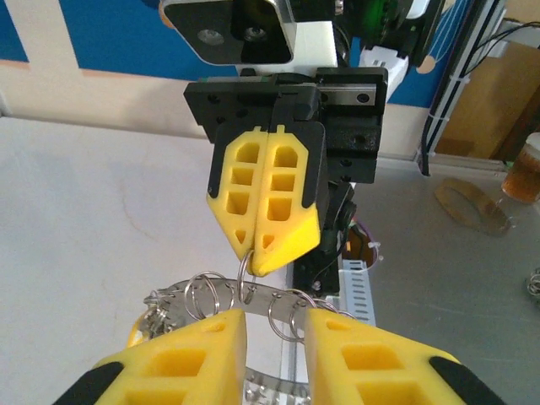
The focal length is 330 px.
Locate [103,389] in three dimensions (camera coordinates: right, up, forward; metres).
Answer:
(-0.029, -0.032, 0.057)

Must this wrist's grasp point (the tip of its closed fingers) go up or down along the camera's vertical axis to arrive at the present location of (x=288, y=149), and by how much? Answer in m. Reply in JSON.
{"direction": "up", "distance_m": 0.058}

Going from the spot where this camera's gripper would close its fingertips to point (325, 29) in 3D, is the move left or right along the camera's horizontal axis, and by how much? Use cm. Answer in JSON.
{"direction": "right", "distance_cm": 2.3}

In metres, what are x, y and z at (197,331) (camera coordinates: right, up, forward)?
(-0.017, -0.030, 0.077)

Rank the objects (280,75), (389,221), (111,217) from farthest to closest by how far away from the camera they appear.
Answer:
(389,221) → (111,217) → (280,75)

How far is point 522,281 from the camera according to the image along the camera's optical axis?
53.4 centimetres

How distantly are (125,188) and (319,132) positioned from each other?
1.865ft

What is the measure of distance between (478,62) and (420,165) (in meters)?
0.230

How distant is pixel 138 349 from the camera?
7.0 centimetres

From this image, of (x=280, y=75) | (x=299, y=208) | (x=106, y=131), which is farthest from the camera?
(x=106, y=131)

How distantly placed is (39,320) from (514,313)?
668 mm

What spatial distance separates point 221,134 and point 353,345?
4.55 inches

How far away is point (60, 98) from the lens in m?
0.777

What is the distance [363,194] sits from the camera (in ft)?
2.199

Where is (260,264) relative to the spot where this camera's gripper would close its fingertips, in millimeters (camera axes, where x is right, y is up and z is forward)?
(-6, 9, 46)

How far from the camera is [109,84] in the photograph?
74.3cm

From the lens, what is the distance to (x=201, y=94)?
16.6 centimetres

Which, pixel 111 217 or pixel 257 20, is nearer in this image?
pixel 257 20

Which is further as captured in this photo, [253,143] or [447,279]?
[447,279]

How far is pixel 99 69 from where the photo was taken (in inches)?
28.45

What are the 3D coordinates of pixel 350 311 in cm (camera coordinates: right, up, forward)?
(11.4, -15.7, 47.3)

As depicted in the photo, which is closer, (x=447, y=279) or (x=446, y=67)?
(x=447, y=279)

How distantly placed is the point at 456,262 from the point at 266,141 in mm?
528

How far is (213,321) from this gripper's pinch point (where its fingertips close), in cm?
2.0

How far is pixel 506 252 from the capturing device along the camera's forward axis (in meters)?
0.579

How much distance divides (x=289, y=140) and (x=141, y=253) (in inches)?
17.43

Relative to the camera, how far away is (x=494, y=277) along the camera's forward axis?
0.537 metres
